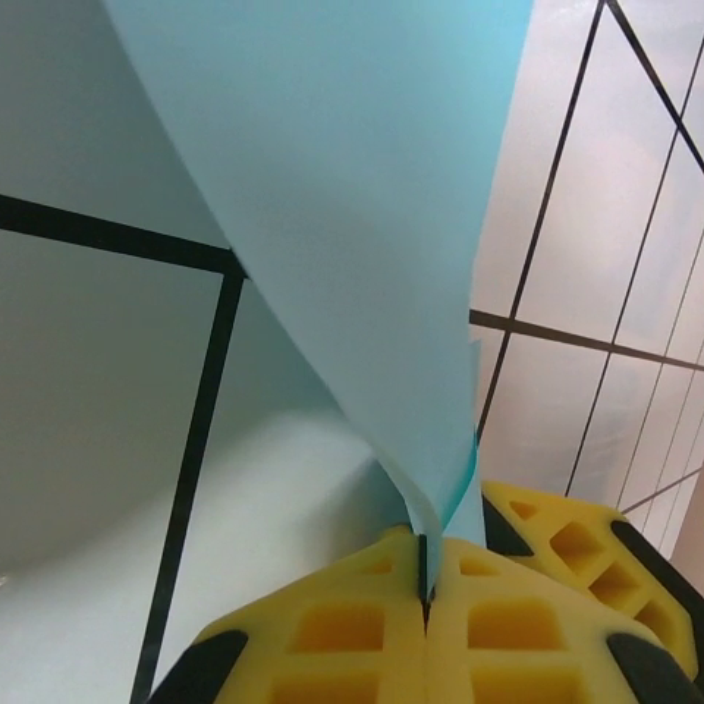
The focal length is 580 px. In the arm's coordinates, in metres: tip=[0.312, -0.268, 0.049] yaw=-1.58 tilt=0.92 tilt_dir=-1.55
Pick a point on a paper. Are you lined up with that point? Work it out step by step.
Paper: pixel (335, 128)
Going straight down, the gripper lands at: (270, 478)
Gap right in the picture ≈ 0.020 m
Gap up in the picture ≈ 0.064 m
Picture right, in the arm's axes = (cos(yaw), sin(yaw)) = (cos(-1.58), sin(-1.58)) = (-0.009, -1.000)
Picture up, in the arm's axes = (-sin(yaw), cos(yaw)) = (1.000, -0.009)
Move = gap right × picture right + gap up × picture up = 0.020 × (-0.009, -1.000) + 0.064 × (1.000, -0.009) = (0.064, -0.021) m
New position = tip + move = (0.312, -0.268) + (0.064, -0.021) = (0.376, -0.289) m
Length of the move = √(0.064² + (-0.021)²) = 0.067 m
Lined up (within 0.02 m)? 0.067 ≥ 0.02, so no
